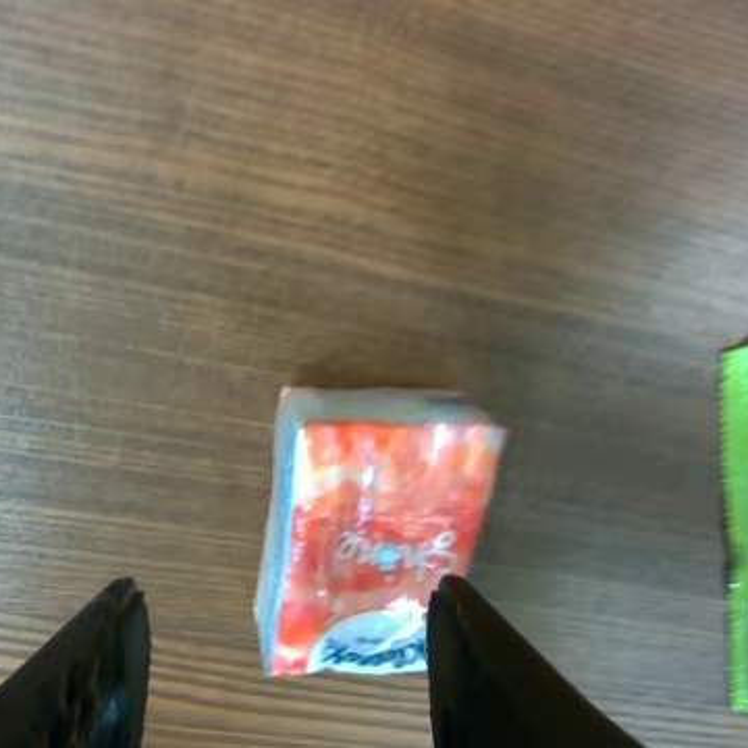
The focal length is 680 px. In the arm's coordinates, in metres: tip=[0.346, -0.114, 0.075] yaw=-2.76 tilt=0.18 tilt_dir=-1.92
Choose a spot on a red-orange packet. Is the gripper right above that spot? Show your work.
Red-orange packet: pixel (385, 464)
Where the gripper would land: (248, 397)
Offset right in the picture ≈ 0.029 m
Offset up in the picture ≈ -0.006 m
Picture right, in the arm's axes = (cos(yaw), sin(yaw)) = (cos(-2.76), sin(-2.76)) = (-0.928, -0.372)
Picture up, in the arm's axes = (-sin(yaw), cos(yaw)) = (0.372, -0.928)
Move = offset right × picture right + offset up × picture up = 0.029 × (-0.928, -0.372) + (-0.006) × (0.372, -0.928) = (-0.029, -0.005) m
New position = tip + move = (0.346, -0.114) + (-0.029, -0.005) = (0.317, -0.119) m
Length of the move = √((-0.029)² + (-0.005)²) = 0.029 m
Lined up (within 0.02 m)? 0.029 ≥ 0.02, so no
